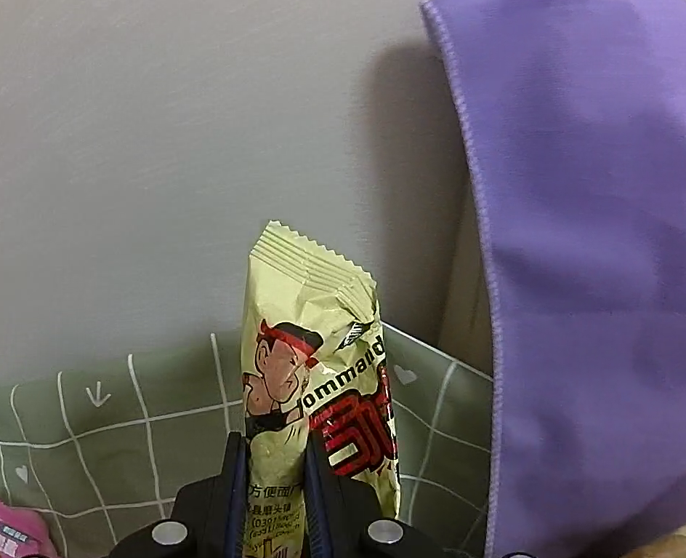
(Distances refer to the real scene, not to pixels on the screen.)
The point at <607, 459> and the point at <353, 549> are 16.1 centimetres apart.
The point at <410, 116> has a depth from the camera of 19.6 centimetres.
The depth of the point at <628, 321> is 16.5 centimetres.
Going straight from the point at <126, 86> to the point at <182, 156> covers 4.1 centimetres.
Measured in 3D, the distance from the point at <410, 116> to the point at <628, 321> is 13.1 centimetres.
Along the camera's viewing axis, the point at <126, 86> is 16.1 centimetres out.
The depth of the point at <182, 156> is 18.6 centimetres.
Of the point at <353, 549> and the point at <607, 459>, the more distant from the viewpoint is the point at <607, 459>.
